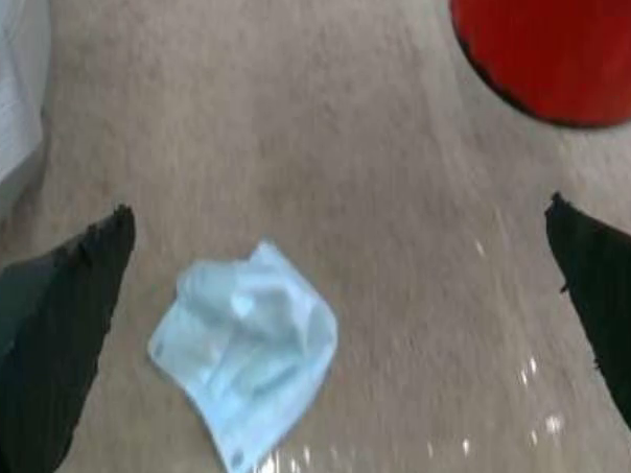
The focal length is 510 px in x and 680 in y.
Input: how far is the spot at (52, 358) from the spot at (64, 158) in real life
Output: About 32.5 cm.
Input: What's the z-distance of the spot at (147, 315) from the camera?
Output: Somewhere near 33.2 cm.
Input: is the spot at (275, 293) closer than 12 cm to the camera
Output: no
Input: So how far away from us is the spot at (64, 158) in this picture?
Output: 37.4 cm or so.
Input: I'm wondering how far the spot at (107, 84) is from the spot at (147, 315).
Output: roughly 17.2 cm
